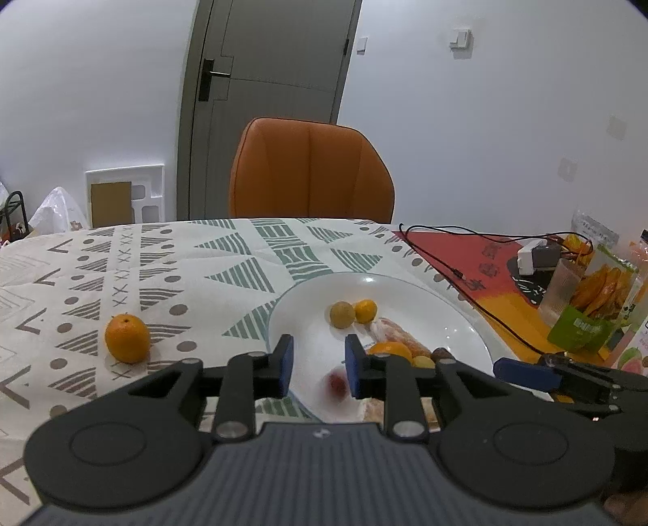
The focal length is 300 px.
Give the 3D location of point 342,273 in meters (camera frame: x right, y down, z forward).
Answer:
(0.022, 0.004, 0.322)

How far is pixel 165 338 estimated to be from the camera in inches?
9.50

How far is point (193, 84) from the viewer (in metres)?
1.21

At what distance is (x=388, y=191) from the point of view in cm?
82.6

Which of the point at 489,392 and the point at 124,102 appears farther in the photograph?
the point at 124,102

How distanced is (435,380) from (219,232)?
1.312 ft

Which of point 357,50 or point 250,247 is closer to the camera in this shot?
point 250,247

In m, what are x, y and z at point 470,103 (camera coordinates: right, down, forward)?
(0.518, -0.580, 0.836)

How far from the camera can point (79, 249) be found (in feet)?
1.06

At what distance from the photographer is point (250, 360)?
9.6 centimetres

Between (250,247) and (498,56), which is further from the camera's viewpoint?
(498,56)

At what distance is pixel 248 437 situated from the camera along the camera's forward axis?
58 mm

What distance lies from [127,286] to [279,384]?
0.27 metres

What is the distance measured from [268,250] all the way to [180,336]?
0.19 m

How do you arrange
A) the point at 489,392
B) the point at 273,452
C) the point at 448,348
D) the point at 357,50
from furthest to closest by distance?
the point at 357,50 → the point at 448,348 → the point at 489,392 → the point at 273,452

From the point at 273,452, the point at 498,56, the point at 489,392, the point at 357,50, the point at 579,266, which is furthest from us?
the point at 357,50

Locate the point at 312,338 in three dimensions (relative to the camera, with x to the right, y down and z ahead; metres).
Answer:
(-0.008, 0.063, 0.271)

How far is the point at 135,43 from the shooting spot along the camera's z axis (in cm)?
94.7

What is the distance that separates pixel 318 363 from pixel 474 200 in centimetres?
89.9

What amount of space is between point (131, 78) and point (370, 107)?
124.0cm

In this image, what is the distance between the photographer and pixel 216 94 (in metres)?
1.30

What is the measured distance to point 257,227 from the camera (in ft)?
1.53

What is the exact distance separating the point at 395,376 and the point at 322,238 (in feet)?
1.30
